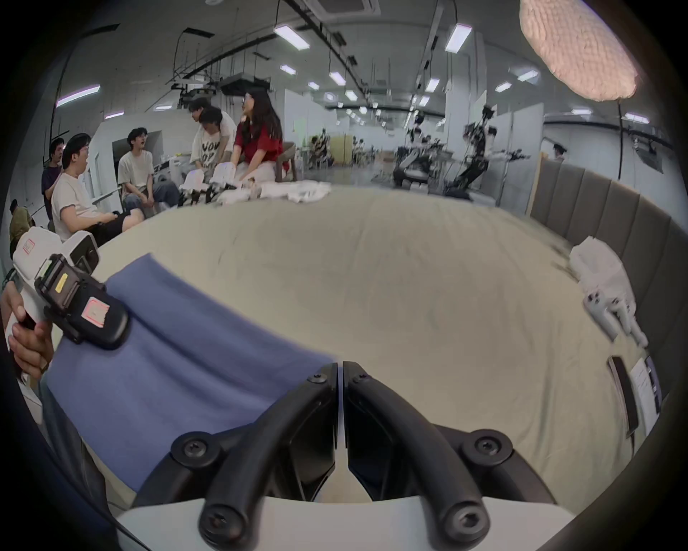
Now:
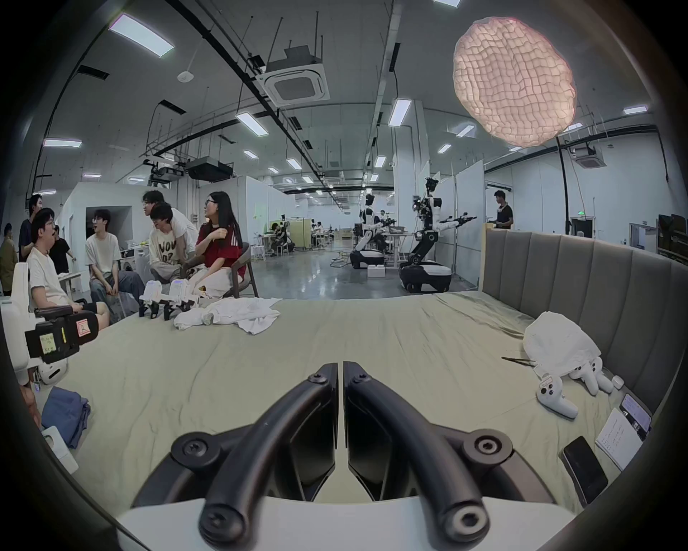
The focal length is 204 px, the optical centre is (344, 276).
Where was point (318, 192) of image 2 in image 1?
[362, 109]
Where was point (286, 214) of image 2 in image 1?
[327, 129]
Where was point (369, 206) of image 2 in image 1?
[418, 125]
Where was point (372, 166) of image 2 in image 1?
[423, 90]
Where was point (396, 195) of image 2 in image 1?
[447, 123]
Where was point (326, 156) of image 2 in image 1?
[372, 74]
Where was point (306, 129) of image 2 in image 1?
[352, 45]
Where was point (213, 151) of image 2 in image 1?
[248, 68]
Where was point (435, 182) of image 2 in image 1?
[492, 112]
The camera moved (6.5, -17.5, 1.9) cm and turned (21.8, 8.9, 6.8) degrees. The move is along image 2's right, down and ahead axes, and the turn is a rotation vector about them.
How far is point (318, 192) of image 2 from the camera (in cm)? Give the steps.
In image 1: (362, 109)
Lens distortion: too large to triangulate
Depth by eye ≈ 723.4 cm
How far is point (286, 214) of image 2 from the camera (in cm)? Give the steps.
In image 1: (327, 129)
Lens distortion: too large to triangulate
Depth by eye ≈ 737.3 cm
